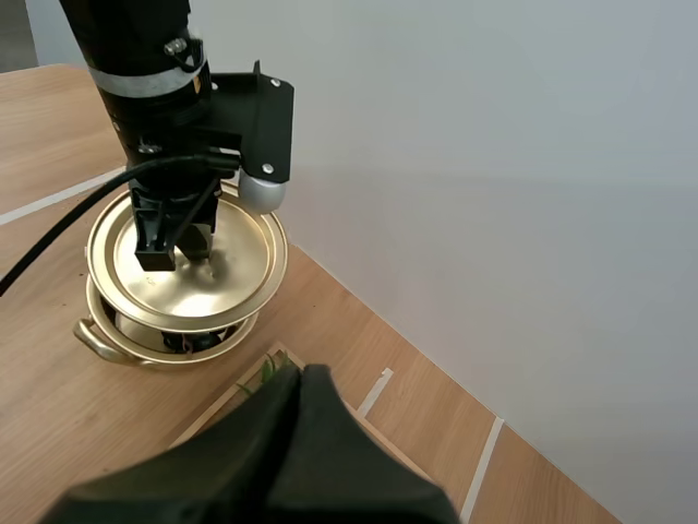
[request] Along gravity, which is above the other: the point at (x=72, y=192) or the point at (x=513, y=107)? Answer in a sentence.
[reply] Of the point at (x=72, y=192) and the point at (x=513, y=107), the point at (x=513, y=107) is higher.
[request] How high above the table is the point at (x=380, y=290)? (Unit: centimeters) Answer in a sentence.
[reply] Measured up from the table, the point at (x=380, y=290) is at 4.0 cm.
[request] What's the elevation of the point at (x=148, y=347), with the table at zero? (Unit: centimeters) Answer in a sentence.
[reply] Measured up from the table, the point at (x=148, y=347) is at 7.1 cm.
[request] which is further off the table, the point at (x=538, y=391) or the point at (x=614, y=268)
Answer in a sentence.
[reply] The one that's higher is the point at (x=614, y=268).
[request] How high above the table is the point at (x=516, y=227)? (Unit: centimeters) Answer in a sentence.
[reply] Measured up from the table, the point at (x=516, y=227) is at 23.9 cm.
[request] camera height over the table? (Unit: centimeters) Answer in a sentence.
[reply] The lens's height over the table is 46.0 cm.
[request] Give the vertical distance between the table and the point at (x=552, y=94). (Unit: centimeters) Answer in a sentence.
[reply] Relative to the table, the height of the point at (x=552, y=94) is 35.4 cm.
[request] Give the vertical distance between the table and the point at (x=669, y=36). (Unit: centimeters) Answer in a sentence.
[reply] Measured up from the table, the point at (x=669, y=36) is at 42.5 cm.
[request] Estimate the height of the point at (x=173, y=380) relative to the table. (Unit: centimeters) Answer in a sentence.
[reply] Measured up from the table, the point at (x=173, y=380) is at 0.0 cm.
